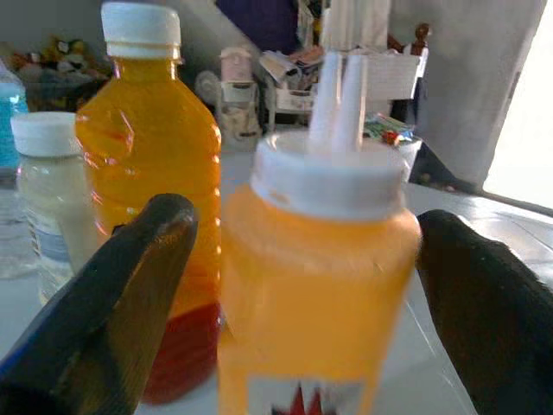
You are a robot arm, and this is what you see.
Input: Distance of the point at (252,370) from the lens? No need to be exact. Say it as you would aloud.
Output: ninety-five millimetres
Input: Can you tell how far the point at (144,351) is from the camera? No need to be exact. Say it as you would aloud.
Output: sixty-nine millimetres
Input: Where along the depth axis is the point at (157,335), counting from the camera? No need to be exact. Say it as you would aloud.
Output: seventy-seven millimetres
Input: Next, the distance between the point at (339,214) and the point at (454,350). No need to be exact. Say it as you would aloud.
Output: forty-three millimetres
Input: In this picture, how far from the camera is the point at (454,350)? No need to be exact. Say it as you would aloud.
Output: eighty millimetres
